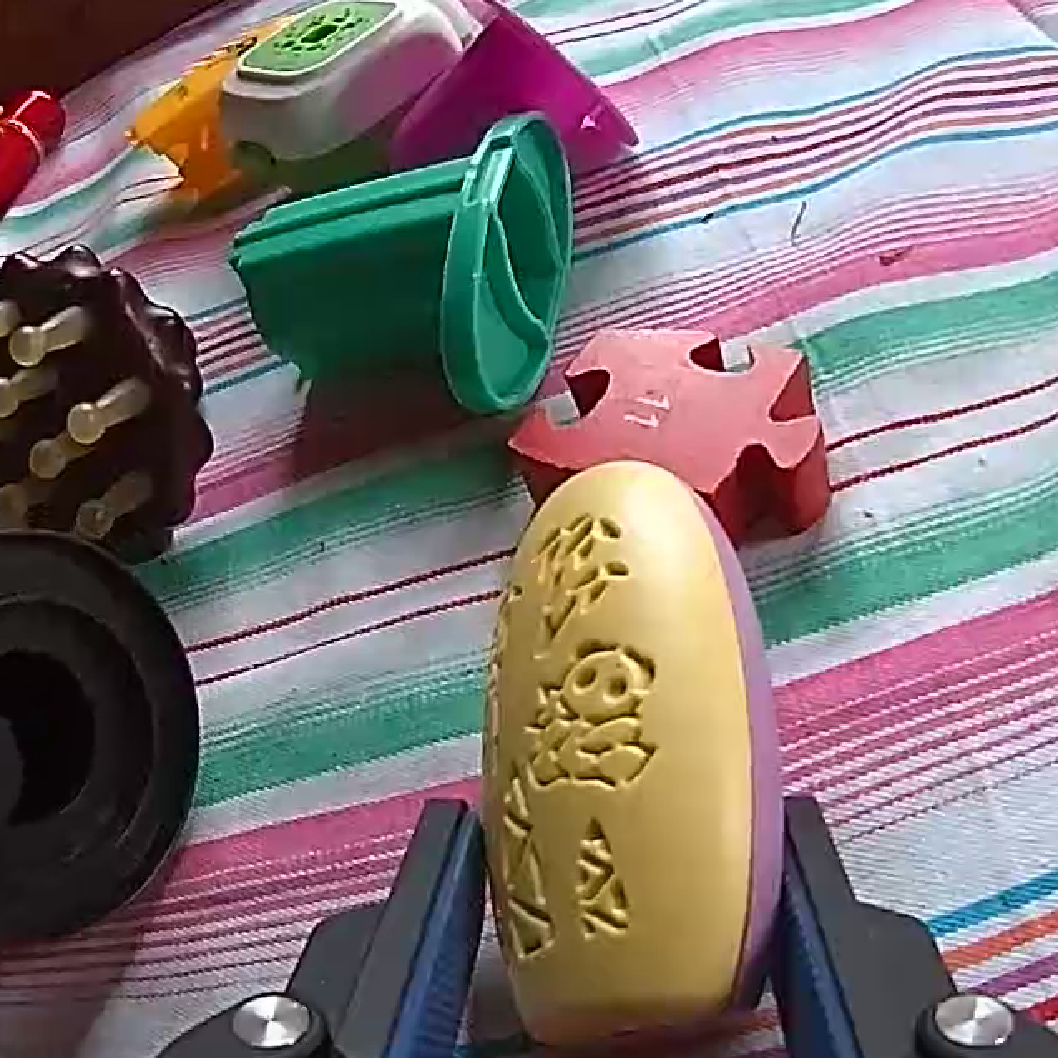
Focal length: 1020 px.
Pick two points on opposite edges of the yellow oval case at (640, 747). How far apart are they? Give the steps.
True size ≈ 3.4 cm
Opposite edges: (481, 769), (778, 729)
Size in pixels = √((778 − 481)² + (769 − 729)²) = 300 px
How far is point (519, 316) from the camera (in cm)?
17.2
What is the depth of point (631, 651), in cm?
10.8
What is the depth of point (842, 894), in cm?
9.8
